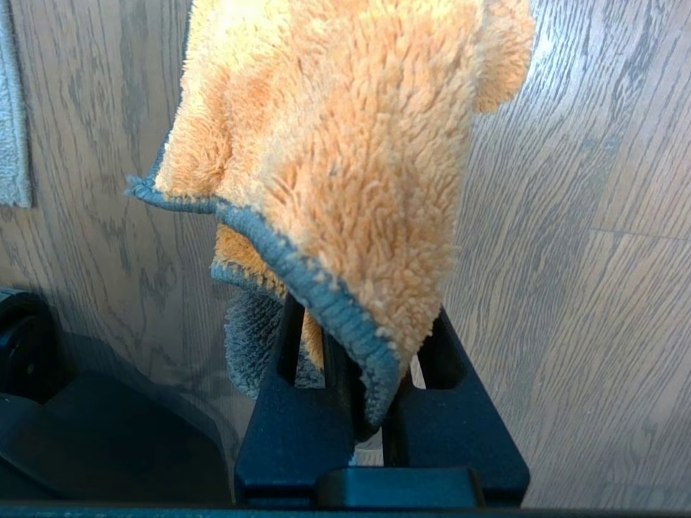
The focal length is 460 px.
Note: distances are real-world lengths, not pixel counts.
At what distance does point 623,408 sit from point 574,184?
0.278 metres

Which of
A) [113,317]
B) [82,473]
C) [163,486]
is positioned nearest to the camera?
[82,473]

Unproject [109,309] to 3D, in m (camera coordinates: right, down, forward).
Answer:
(-0.257, 0.054, 0.485)

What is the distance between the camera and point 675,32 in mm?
376

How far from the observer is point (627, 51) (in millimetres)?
381

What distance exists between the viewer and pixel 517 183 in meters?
0.426

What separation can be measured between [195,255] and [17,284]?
20.5 cm

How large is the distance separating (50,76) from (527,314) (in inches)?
19.82

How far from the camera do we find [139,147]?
1.361ft

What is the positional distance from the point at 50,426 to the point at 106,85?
0.977 ft

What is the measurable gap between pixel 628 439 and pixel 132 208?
1.975 feet

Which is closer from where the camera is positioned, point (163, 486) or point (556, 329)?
point (163, 486)

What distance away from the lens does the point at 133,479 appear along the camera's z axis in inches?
16.36

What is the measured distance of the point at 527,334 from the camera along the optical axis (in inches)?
19.41

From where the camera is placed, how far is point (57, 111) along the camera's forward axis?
0.401 metres

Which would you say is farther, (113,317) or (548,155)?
(113,317)

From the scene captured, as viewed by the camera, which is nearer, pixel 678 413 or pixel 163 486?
pixel 163 486

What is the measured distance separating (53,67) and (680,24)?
0.517m

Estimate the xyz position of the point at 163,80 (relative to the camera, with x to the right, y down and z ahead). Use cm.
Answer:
(-15.8, -15.5, 39.1)

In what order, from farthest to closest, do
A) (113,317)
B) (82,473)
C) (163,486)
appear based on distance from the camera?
(113,317), (163,486), (82,473)

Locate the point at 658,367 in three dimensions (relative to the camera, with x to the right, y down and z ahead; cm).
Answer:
(33.1, 11.6, 50.8)

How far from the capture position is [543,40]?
14.82 inches

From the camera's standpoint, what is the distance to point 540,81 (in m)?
0.390
